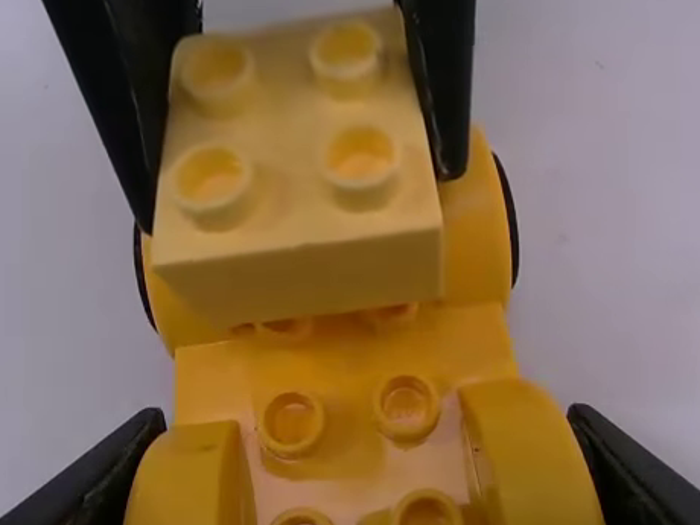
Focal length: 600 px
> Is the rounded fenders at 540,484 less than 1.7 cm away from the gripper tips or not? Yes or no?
no
